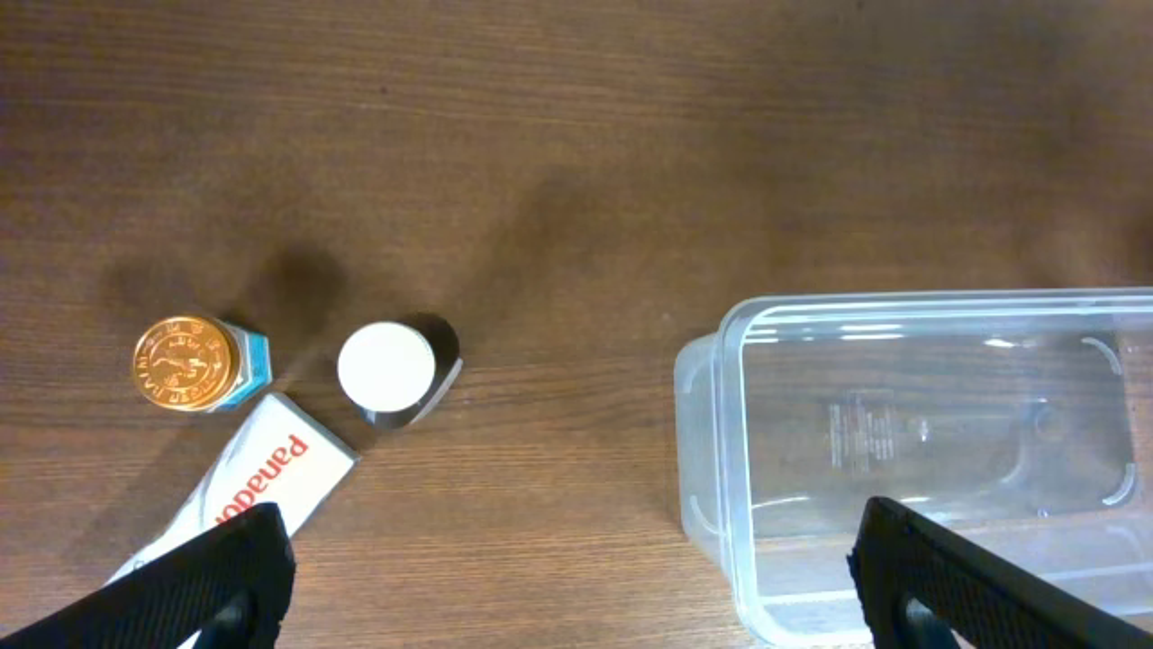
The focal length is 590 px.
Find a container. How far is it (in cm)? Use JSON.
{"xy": [202, 363], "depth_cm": 23.8}
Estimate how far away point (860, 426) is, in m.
0.336
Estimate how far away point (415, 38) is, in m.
0.323
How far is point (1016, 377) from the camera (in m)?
0.355
